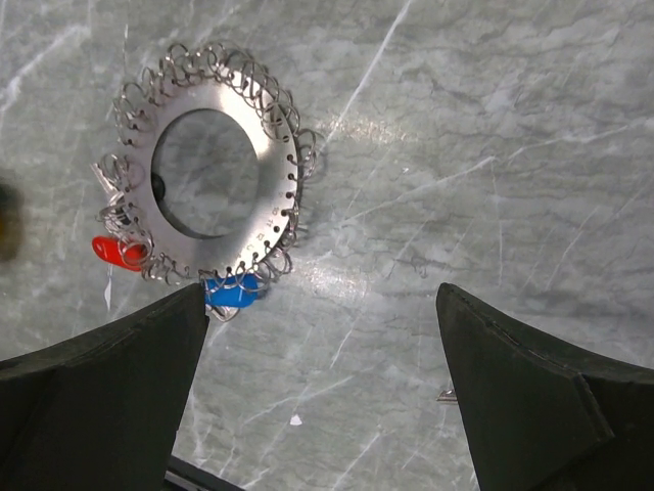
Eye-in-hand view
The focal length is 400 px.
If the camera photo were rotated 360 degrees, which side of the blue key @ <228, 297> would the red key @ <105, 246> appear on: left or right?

Left

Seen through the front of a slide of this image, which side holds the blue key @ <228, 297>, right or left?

Left

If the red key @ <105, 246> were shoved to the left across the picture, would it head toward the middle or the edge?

The edge

